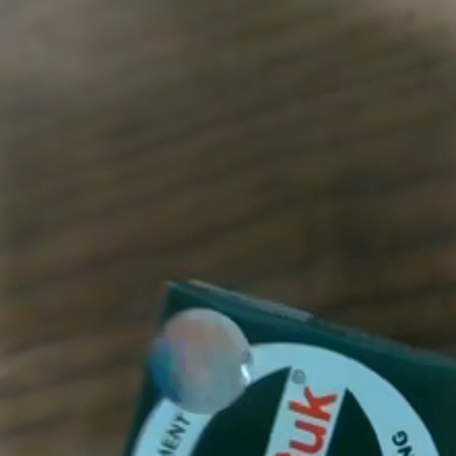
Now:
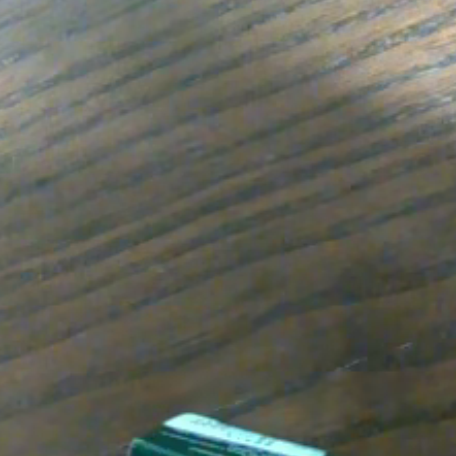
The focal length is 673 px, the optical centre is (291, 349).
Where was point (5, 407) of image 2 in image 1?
[50, 274]
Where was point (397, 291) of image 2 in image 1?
[378, 194]
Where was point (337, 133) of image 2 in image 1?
[339, 62]
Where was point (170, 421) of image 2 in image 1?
[192, 280]
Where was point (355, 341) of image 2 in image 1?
[343, 232]
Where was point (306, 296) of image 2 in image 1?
[305, 193]
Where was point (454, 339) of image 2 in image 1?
[422, 234]
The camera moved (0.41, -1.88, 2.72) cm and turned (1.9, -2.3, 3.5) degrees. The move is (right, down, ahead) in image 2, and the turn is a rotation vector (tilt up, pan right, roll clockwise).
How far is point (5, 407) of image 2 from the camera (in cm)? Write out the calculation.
Same point in image 1: (50, 274)
Lens distortion: small
With the camera's turn undone = (50, 274) rotated by (-1.9, 2.3, -3.5) degrees = (77, 311)
Parallax in y = 311 - 407 = -96 px
Pixels from centre = 311 - 349 = -38 px
Depth = (focal length * move down - pixels from centre * move ahead) / parallax = (673 * (-1.88) - (-38) * 2.72) / (-96) = (-1265.24 - (-103.36)) / (-96) = -1161.88 / (-96) = 12.1 cm
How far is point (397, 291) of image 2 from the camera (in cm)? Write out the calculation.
Same point in image 1: (378, 194)
Lens distortion: small
With the camera's turn undone = (378, 194) rotated by (-1.9, 2.3, -3.5) degrees = (396, 211)
Parallax in y = 211 - 291 = -80 px
Pixels from centre = 211 - 349 = -138 px
Depth = (focal length * move down - pixels from centre * move ahead) / parallax = (673 * (-1.88) - (-138) * 2.72) / (-80) = (-1265.24 - (-375.36)) / (-80) = -889.88 / (-80) = 11.1 cm
